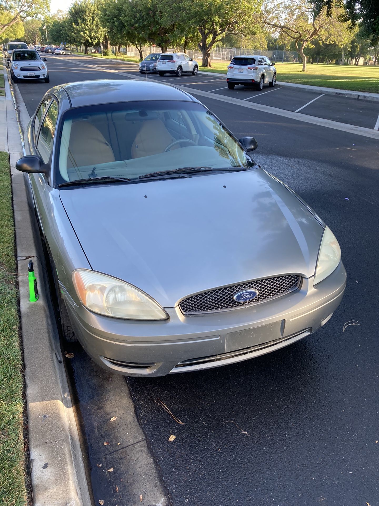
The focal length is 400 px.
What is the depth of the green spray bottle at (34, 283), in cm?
318.6
